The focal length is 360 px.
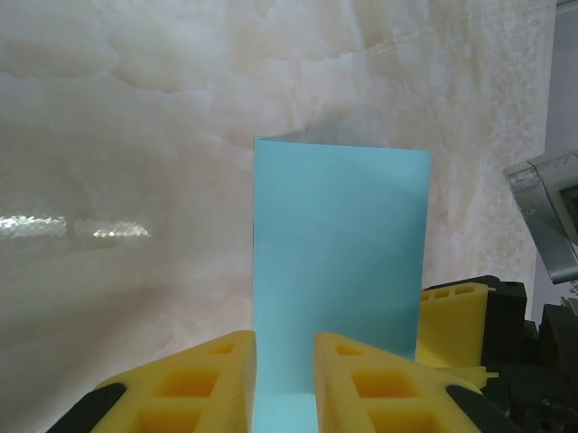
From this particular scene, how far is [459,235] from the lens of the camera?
0.932 feet

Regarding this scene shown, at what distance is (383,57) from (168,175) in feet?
0.449

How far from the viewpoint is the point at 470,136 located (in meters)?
0.287

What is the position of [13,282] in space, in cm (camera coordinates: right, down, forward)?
(-6.1, 1.4, 7.9)

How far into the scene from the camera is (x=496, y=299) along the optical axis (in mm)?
160

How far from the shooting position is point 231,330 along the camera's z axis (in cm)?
12.4

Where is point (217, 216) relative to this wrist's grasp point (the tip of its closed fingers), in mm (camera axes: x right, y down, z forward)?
(-23, -35, 23)

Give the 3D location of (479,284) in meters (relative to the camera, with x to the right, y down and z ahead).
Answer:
(0.097, 0.032, 0.174)

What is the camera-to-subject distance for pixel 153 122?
0.327 feet

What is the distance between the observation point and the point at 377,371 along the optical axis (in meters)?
0.071

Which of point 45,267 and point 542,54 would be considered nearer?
point 45,267

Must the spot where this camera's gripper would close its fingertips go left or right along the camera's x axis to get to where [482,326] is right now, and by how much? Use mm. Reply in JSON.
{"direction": "right", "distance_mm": 91}

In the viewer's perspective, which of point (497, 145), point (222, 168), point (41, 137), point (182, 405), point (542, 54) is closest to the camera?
point (182, 405)

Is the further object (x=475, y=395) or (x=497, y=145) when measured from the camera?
(x=497, y=145)

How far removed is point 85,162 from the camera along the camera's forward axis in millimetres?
88

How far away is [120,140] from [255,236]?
0.179ft

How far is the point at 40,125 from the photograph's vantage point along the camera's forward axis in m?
0.081

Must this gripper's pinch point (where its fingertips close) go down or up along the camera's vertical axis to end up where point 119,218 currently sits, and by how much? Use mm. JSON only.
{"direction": "up", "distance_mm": 34}

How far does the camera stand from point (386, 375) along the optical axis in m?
0.071

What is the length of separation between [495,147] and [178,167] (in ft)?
1.116

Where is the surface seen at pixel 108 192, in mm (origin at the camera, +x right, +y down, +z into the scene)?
(-46, -7, 92)

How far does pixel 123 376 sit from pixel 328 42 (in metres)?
0.144

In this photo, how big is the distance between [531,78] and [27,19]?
53.1cm

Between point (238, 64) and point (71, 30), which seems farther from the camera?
point (238, 64)

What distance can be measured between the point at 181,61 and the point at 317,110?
63mm

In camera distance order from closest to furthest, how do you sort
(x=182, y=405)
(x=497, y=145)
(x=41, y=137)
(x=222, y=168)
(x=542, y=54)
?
(x=182, y=405) → (x=41, y=137) → (x=222, y=168) → (x=497, y=145) → (x=542, y=54)

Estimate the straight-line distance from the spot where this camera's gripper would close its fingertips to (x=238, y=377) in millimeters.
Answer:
28
